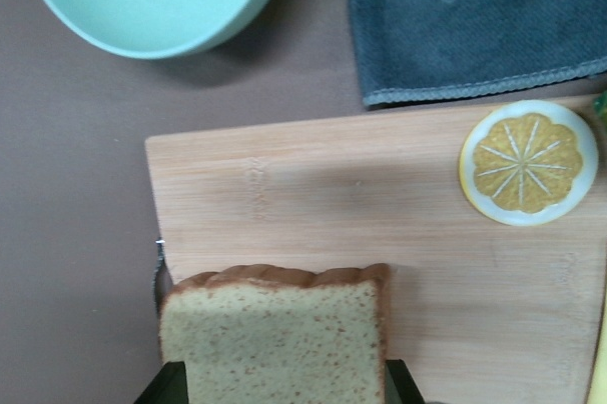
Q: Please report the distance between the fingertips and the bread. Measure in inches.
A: 2.3 in
